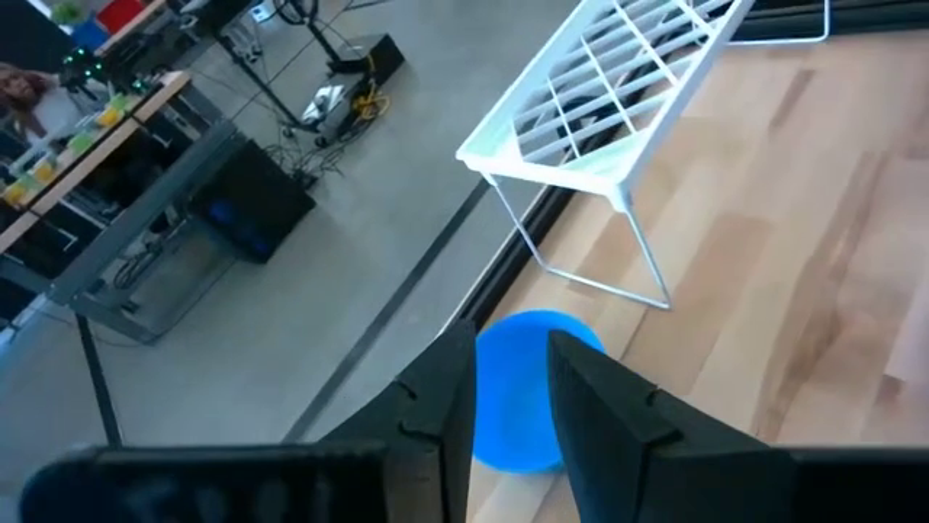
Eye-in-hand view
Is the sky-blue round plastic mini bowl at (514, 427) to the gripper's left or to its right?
right

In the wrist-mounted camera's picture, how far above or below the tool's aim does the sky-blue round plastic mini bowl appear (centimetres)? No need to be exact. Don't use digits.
down nineteen centimetres

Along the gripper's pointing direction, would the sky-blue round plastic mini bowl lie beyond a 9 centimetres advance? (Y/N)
Y

